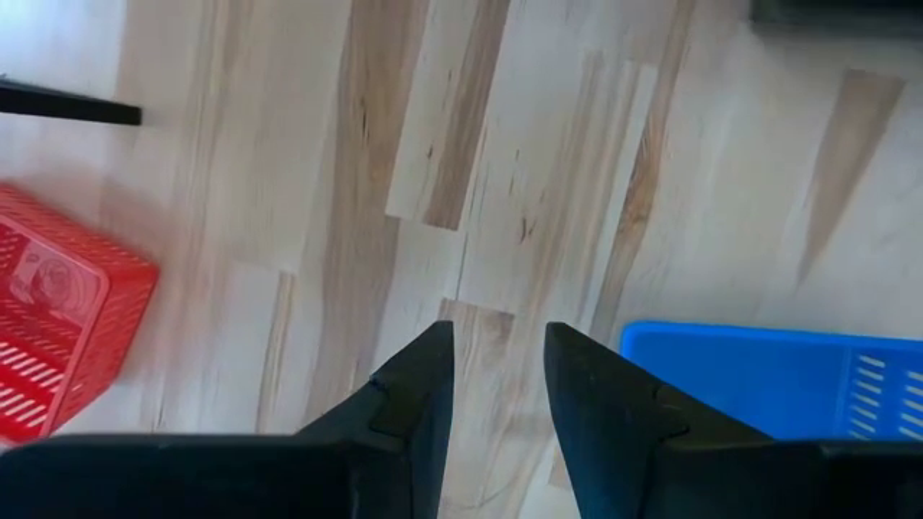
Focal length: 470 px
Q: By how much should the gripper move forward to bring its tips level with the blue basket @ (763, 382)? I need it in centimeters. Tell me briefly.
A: Roughly 13.1 centimetres.
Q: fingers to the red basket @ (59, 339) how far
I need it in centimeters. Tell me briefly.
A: That's about 33.7 centimetres.
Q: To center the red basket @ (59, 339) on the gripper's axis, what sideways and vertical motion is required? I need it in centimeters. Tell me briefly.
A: You'd move 27.6 centimetres left and 9.4 centimetres down.
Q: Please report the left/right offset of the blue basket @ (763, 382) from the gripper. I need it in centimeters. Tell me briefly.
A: 16.1 centimetres right, roughly.
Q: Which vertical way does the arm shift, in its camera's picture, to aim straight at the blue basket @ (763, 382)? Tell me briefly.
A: The gripper should go down.
